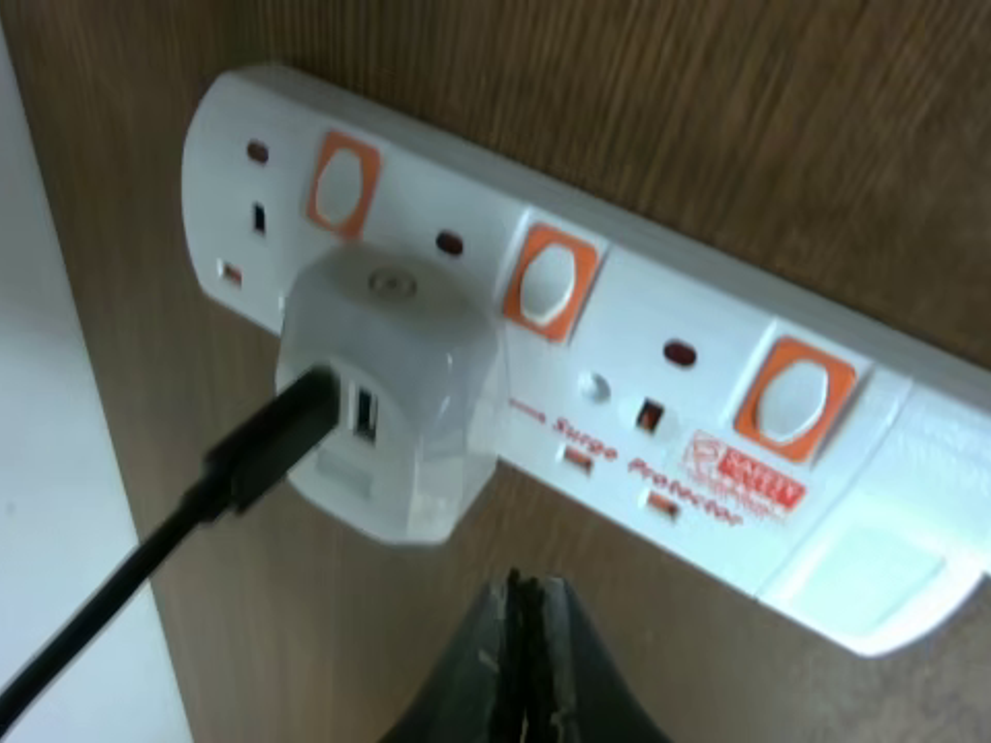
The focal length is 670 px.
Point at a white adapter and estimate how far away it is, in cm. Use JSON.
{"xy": [385, 322], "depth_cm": 12.6}
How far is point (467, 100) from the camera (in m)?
0.15
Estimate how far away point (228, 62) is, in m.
0.18
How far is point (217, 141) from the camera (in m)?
0.16
